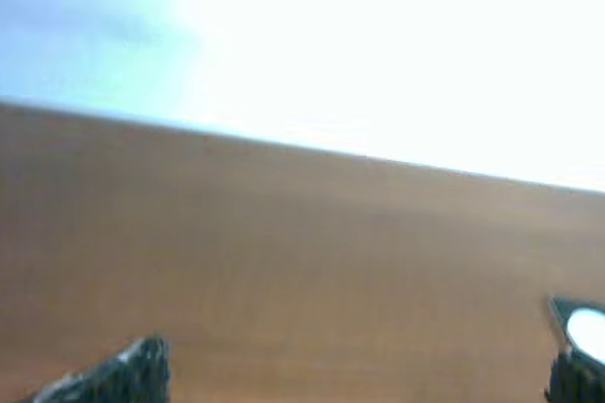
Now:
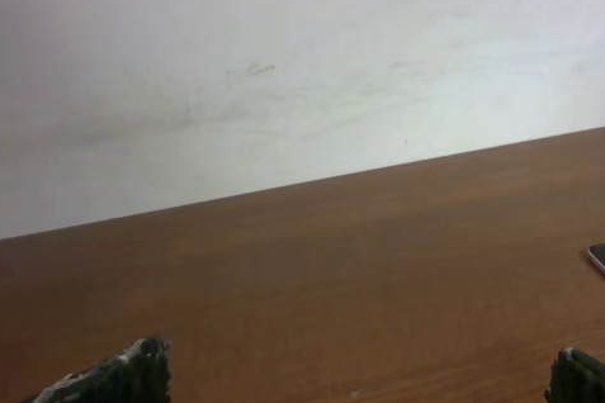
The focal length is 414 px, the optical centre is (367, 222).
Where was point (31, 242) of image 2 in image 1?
[31, 119]
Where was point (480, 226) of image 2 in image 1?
[463, 245]
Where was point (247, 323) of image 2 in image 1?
[235, 270]
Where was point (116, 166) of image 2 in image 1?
[138, 73]
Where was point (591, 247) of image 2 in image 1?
[554, 296]
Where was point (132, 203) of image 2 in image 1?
[143, 113]
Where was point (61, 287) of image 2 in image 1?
[58, 176]
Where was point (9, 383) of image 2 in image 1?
out of view
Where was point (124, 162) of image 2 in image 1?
[148, 73]
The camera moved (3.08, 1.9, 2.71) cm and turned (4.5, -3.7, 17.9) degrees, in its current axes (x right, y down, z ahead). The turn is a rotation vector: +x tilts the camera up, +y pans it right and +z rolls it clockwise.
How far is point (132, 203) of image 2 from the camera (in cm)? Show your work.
Match in image 1: (143, 113)
Lens distortion: small
With the camera's turn undone = (143, 113) rotated by (-4.5, 3.7, -17.9) degrees = (162, 216)
Shift in x = 162 - 132 = 30 px
Pixels from centre = 162 - 367 = -205 px
Depth = (focal length * move right - pixels from centre * move ahead) / shift = (414 * 3.08 - (-205) * 2.71) / 30 = (1275.12 - (-555.55)) / 30 = 1830.67 / 30 = 61.0 cm
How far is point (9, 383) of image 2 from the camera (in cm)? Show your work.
Match in image 1: out of view, so can't triangulate
Estimated depth ~ 35.4 cm
